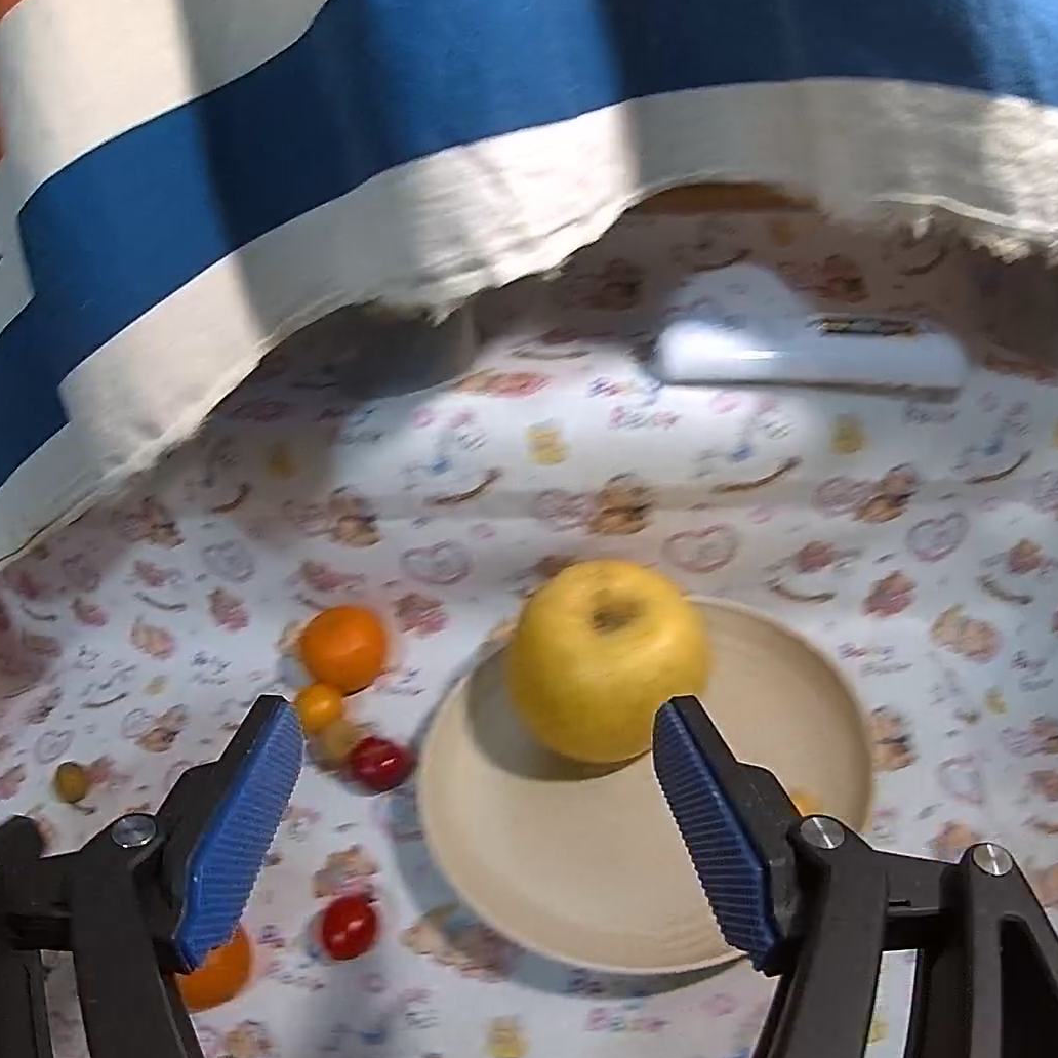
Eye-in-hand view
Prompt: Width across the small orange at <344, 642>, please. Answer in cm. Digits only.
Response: 4.8

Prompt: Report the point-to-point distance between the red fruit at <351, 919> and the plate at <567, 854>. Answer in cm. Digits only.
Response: 9.1

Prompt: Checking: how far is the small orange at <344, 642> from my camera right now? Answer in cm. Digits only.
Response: 32.8

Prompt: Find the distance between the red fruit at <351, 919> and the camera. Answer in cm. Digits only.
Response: 21.1

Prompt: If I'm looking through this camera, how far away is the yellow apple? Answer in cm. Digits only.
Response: 23.7

